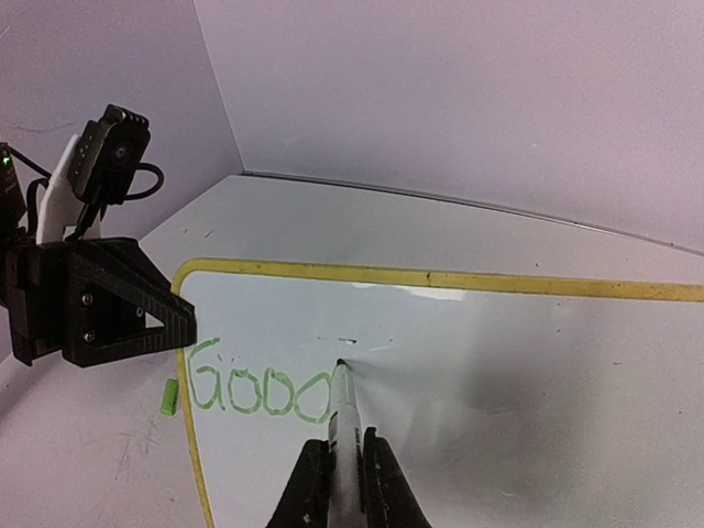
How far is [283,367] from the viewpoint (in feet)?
0.509

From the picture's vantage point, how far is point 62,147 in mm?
501

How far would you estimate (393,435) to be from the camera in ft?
0.463

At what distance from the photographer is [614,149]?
1.297 feet

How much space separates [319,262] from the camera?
19.25 inches

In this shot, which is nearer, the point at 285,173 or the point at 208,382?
the point at 208,382

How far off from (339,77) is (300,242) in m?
0.286

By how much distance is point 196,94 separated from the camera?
2.317ft

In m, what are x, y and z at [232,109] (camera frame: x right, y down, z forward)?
(-0.243, -0.339, 0.771)

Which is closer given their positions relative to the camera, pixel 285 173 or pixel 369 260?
pixel 369 260

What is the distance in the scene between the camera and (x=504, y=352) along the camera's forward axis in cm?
12.2

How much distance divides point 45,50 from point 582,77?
79.0 cm

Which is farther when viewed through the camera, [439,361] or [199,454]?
[199,454]

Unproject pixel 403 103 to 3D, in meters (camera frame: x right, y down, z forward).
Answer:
(0.093, -0.244, 0.546)

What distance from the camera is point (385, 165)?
2.108ft

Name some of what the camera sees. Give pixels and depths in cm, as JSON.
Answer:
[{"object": "green lettering", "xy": [248, 387], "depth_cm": 16.3}, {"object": "marker", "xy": [344, 402], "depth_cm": 11.7}, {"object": "board", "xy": [495, 352], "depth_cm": 12.3}]

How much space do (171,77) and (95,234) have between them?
1.951ft

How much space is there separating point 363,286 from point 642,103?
1.507 ft
